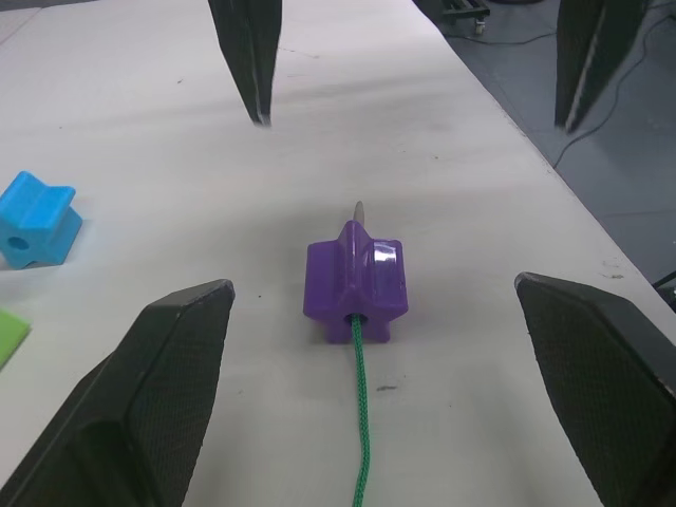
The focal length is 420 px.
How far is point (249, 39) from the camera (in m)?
0.099
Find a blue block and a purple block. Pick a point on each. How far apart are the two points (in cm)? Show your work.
Blue block: at (40, 224), depth ≈ 16.9 cm
Purple block: at (355, 271), depth ≈ 12.9 cm
Difference across the image ≈ 12.8 cm
Depth difference = 16.9 - 12.9 = 4.0 cm
Straight-line distance = √(difference across the image² + depth difference²) = √(12.8² + 4.0²) = 13.4 cm
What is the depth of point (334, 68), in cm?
29.8
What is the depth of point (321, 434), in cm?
12.0
